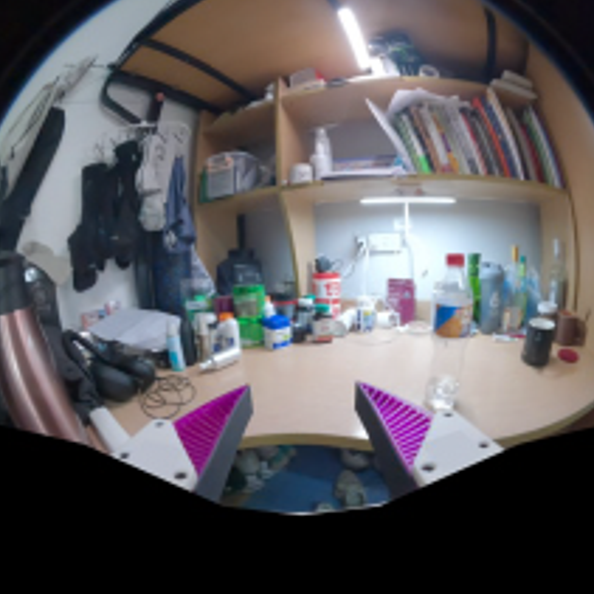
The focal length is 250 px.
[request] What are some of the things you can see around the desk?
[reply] Bottles, books, small containers, a dark cable, hanging clothes and a light.
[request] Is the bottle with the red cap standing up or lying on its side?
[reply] Standing upright.
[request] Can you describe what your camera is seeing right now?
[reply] I see a cluttered wooden desk with bottles and small containers on it, shelves of books above, clothes hanging on the left, and my two gripper fingers in front.
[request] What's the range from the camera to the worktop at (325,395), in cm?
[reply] 42.0
